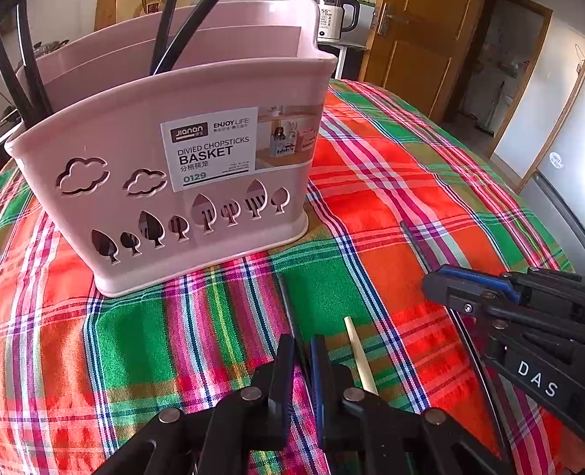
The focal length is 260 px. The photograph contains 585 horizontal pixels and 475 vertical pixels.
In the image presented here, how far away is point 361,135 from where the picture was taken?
276 millimetres

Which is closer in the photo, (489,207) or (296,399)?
(296,399)

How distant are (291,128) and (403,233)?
11.2 cm

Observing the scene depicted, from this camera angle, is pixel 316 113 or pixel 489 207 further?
pixel 489 207

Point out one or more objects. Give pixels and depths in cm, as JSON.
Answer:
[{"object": "black chopstick", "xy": [287, 304], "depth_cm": 13.5}, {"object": "pale wooden chopstick", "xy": [358, 352], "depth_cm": 11.9}]

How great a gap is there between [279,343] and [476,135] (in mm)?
3547

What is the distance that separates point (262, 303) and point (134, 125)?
0.341 feet

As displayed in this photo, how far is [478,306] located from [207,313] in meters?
0.138

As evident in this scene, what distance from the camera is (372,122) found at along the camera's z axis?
309 millimetres

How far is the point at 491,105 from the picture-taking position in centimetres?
252.5

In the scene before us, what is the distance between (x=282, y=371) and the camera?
0.086 m

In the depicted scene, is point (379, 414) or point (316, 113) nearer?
point (379, 414)

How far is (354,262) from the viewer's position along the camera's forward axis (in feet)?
0.513

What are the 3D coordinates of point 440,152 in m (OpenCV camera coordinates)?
(0.183, -0.114, 0.284)

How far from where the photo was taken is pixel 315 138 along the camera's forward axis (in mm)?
122

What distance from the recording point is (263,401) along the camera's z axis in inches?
2.78

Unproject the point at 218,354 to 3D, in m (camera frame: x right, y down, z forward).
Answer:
(-0.036, 0.055, 0.114)

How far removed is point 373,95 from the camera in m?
0.393
